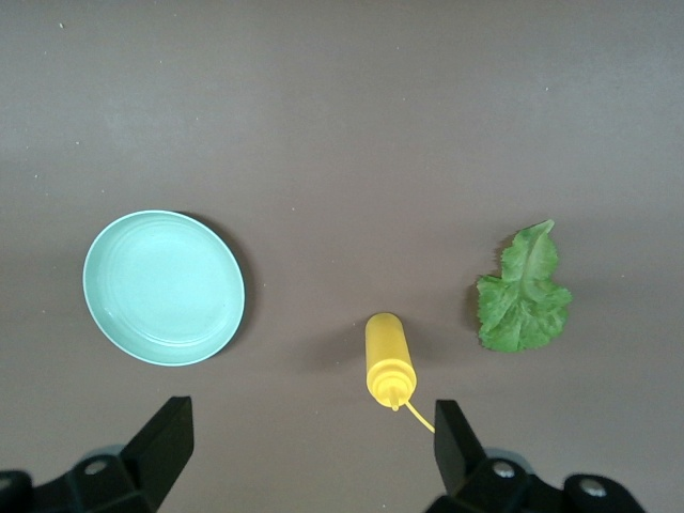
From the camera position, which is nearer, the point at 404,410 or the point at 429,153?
the point at 429,153

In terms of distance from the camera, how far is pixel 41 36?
0.461m

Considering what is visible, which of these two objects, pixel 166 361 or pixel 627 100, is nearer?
pixel 627 100

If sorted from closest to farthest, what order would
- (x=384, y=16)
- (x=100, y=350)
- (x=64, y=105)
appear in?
1. (x=384, y=16)
2. (x=64, y=105)
3. (x=100, y=350)

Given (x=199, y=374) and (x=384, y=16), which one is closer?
(x=384, y=16)

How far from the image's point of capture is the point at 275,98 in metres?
0.468

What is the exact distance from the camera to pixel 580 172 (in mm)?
477

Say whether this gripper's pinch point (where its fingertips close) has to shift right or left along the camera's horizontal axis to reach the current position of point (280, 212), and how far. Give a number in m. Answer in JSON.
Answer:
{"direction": "left", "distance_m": 0.066}

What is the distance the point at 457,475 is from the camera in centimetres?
11.7

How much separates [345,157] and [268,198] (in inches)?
4.07

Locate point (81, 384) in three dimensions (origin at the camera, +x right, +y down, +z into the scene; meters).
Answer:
(-0.361, 0.173, 0.563)

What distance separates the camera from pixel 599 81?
1.488 ft

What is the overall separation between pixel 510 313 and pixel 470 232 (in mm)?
113

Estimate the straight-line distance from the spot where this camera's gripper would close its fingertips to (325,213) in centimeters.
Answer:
35.2

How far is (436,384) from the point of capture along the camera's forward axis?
1.787 feet

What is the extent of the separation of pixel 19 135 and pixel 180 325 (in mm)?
294

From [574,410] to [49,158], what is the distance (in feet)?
2.423

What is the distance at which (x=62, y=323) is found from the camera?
1.780ft

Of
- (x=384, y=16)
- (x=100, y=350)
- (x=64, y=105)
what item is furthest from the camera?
(x=100, y=350)

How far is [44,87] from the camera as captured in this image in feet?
1.554

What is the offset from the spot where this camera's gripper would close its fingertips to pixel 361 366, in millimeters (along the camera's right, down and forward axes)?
(34, 81, 378)

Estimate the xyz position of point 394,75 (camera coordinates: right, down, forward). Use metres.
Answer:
(0.056, -0.204, 0.459)

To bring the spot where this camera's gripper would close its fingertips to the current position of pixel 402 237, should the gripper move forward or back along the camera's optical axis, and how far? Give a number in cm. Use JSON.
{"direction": "forward", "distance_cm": 33.7}

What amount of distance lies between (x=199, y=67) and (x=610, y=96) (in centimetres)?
46.2

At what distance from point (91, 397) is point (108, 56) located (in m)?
0.441

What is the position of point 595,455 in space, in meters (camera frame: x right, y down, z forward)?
(0.345, 0.271, 0.561)

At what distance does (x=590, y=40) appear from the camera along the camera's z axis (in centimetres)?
44.5
